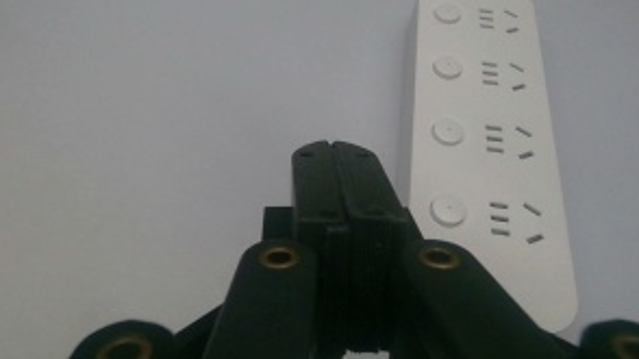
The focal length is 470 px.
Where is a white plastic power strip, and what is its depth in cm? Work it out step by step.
Pixel: (483, 188)
Endpoints: (409, 168), (553, 147)
Apparent span = √((553 − 409)² + (168 − 147)²) = 146 px
Actual span ≈ 7.0 cm
Distance = focal length × actual span / apparent span = 470 × 7.0 / 146 = 22.5 cm
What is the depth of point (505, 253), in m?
0.191
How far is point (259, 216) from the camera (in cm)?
23.5
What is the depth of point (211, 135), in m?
0.262
